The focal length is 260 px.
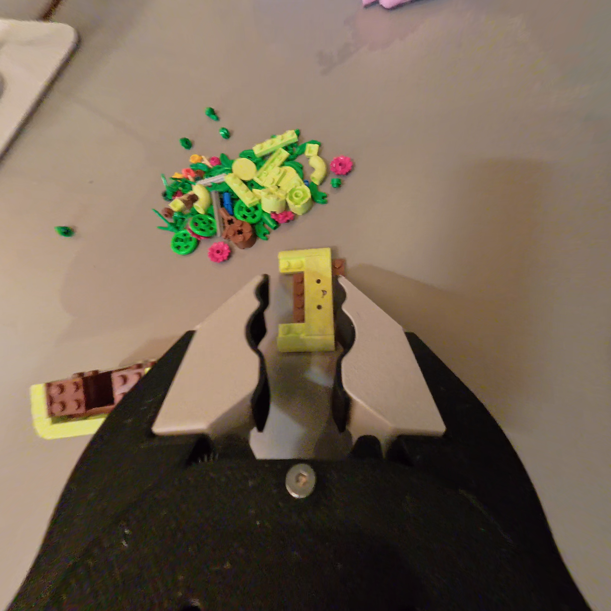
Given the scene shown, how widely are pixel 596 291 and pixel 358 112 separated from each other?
0.186 metres

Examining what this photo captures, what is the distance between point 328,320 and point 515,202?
135 mm

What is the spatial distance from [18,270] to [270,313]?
20.3cm

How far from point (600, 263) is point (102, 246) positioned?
0.317 metres

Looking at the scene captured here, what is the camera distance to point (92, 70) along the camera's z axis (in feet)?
0.804

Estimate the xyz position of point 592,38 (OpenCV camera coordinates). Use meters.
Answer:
(0.198, -0.185, 0.177)

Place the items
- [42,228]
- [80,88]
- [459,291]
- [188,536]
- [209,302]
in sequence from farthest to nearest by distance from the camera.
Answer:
[80,88] > [42,228] > [209,302] > [459,291] > [188,536]

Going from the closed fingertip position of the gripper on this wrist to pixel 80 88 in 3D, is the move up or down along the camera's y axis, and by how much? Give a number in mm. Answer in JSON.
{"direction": "up", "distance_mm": 190}

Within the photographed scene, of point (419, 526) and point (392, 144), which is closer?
point (419, 526)

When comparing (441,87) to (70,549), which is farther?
(441,87)

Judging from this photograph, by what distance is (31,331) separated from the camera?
0.592ft

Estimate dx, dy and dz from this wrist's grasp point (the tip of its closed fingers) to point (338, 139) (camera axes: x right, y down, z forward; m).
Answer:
(0.024, -0.106, 0.033)

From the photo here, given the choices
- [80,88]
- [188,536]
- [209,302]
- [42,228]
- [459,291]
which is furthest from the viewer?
[80,88]

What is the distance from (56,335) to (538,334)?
0.298 m

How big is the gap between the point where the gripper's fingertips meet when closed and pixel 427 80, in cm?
17.9

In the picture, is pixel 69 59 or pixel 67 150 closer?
pixel 67 150

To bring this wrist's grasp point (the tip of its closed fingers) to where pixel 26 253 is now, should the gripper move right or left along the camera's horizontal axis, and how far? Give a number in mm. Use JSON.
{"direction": "left", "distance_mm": 217}

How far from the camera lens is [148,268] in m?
0.180

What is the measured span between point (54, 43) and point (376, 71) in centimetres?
32.4

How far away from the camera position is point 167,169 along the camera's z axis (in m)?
0.201

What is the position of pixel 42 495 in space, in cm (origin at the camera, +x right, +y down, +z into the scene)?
(-15.4, 11.2, 15.0)

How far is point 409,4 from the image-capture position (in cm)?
20.9

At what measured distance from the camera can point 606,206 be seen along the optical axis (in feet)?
0.483

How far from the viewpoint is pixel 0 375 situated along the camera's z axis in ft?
0.574

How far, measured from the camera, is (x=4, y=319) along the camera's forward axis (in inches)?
7.33

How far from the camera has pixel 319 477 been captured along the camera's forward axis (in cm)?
5.1

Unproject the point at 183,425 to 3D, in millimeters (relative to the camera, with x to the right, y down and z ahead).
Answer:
(-30, 30, 63)
